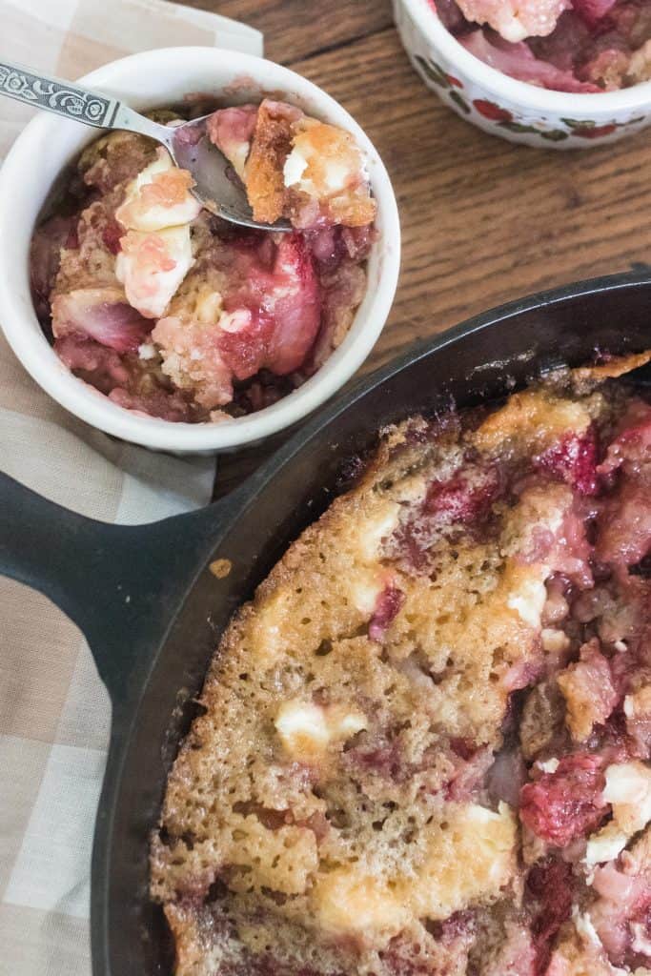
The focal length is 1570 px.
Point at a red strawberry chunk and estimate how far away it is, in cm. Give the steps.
Pixel: (273, 311)
Edges: (252, 375), (289, 234)
Span in the image = sqrt((289 - 252)^2 + (375 - 234)^2) = 146 px
Real span ≈ 3.2 cm
Distance = focal length * real span / span in the image = 1570 * 3.2 / 146 = 34.4 cm
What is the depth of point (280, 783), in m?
0.34
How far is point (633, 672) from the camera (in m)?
0.34
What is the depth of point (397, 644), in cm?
34.4
